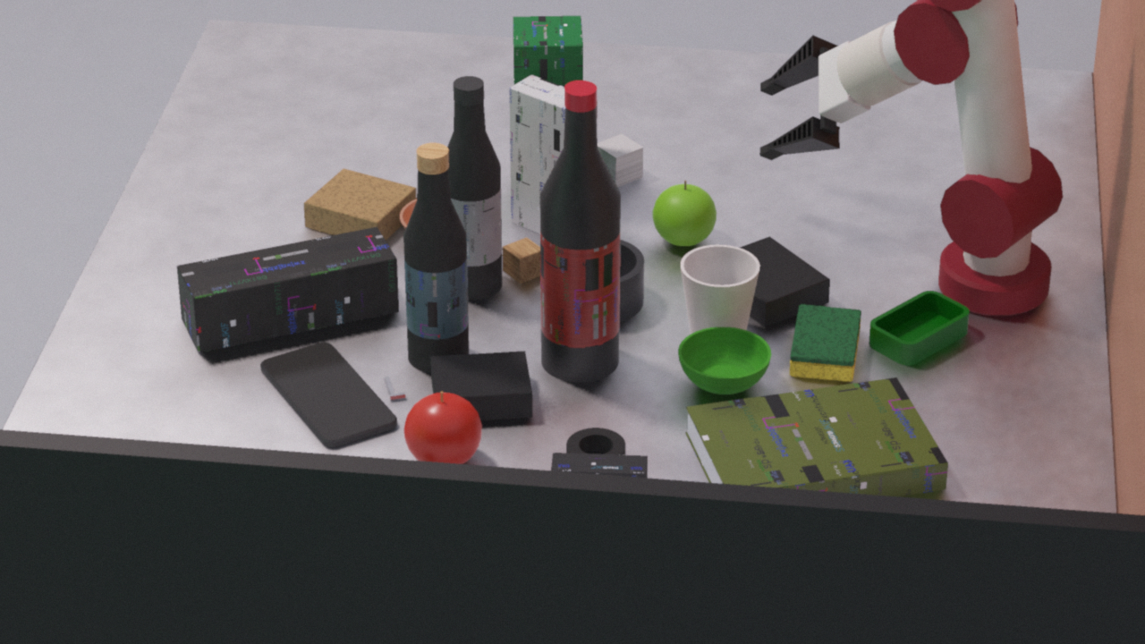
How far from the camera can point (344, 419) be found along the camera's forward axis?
2.678m

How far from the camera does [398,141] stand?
3136 millimetres

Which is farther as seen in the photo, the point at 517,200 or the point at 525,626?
the point at 517,200

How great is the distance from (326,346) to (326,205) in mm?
233

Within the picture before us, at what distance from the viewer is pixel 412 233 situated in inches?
105.73

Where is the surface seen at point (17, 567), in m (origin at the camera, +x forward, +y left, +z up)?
(2.155, 0.420, -0.186)

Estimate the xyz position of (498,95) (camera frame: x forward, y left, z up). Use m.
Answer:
(3.225, 0.084, 0.257)

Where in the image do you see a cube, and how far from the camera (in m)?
[521, 260], 2.877 m

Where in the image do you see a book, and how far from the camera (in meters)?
(820, 441), 2.612 meters

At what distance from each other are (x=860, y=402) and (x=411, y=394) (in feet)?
1.404

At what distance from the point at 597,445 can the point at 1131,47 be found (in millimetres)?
666

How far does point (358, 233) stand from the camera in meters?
2.851

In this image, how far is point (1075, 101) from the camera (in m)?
3.214

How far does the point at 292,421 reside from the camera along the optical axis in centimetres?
268.9

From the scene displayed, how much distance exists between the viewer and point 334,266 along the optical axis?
9.183ft

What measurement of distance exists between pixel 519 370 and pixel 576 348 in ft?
0.196

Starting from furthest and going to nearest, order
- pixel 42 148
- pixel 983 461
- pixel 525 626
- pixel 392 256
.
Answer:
pixel 42 148 > pixel 392 256 > pixel 983 461 > pixel 525 626

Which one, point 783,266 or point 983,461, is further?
point 783,266

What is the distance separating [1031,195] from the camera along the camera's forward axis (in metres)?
2.795
